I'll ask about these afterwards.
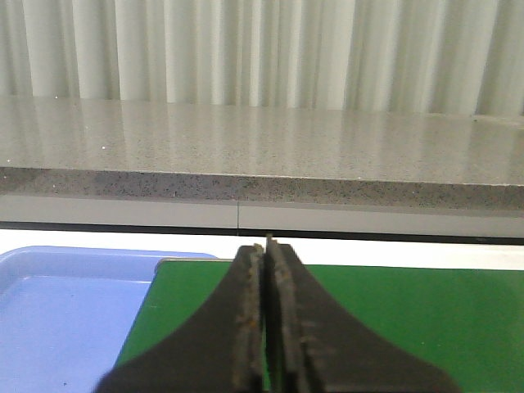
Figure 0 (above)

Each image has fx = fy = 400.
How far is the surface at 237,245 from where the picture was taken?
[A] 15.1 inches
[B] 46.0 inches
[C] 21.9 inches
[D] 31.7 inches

C

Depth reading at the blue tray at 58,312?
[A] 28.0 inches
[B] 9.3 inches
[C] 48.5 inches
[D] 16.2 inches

D

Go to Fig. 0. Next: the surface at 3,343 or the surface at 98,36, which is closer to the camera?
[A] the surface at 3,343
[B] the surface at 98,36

A

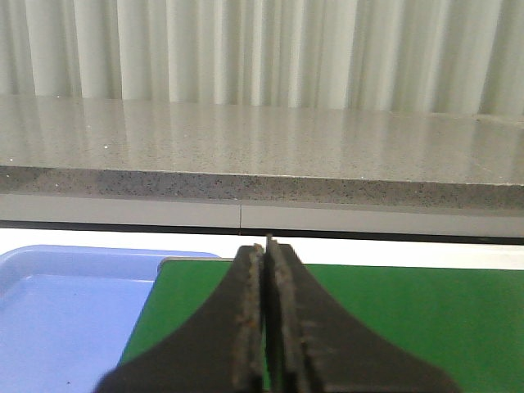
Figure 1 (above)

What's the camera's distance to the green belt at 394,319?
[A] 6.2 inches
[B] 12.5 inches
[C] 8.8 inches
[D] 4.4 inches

B

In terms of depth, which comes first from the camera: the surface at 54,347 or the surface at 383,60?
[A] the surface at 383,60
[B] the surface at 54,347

B

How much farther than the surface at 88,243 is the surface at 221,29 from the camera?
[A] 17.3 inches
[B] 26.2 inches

A

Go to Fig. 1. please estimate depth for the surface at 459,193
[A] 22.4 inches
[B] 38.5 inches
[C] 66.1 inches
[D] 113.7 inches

A

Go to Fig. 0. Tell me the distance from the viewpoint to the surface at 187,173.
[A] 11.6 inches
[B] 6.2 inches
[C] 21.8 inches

C

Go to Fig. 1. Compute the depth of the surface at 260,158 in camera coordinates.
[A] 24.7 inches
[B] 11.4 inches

A

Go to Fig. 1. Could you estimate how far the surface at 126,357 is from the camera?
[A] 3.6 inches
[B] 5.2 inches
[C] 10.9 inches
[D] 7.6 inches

C

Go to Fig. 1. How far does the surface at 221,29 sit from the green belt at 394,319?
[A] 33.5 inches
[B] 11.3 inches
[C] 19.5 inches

A

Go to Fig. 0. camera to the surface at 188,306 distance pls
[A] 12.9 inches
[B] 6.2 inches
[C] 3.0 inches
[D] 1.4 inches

A

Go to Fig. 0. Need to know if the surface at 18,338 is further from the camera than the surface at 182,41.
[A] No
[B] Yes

A

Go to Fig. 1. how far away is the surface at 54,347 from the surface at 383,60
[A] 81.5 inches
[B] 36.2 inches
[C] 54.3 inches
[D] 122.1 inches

B

